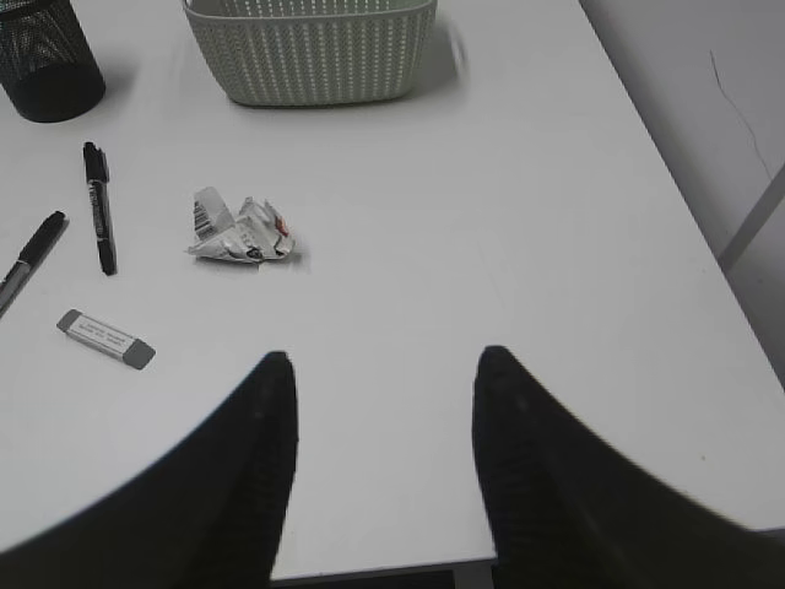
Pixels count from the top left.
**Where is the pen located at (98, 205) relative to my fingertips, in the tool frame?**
In the end effector's own frame, reaching the pen located at (98, 205) takes a move of 20cm to the left, 6cm down and 32cm forward.

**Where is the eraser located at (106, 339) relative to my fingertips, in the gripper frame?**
The hand-frame displacement from the fingertips to the eraser located at (106, 339) is 17cm to the left, 11cm down and 22cm forward.

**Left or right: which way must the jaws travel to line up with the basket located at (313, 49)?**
To bring the tool in line with the basket located at (313, 49), nudge it left.

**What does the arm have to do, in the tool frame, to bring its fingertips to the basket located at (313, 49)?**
Measured from the fingertips in gripper coordinates, the basket located at (313, 49) lies 5cm to the left, 4cm up and 39cm forward.

